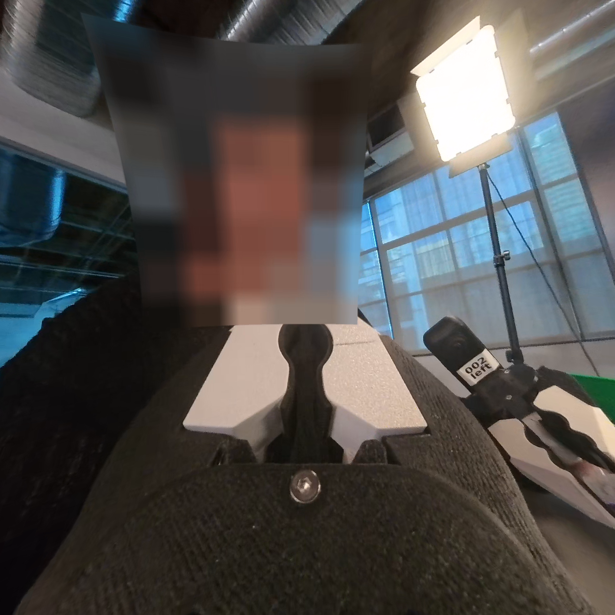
Between the lit panel lamp at (466, 100) and the spot at (101, 256), the more distant from the lens is the spot at (101, 256).
Between the spot at (78, 177) and the spot at (437, 90), the more distant from the lens is the spot at (78, 177).
Between the spot at (18, 462) and the spot at (76, 181), the more distant from the lens is the spot at (76, 181).
Between the spot at (61, 424) and the spot at (552, 114), the more distant from the lens is the spot at (552, 114).
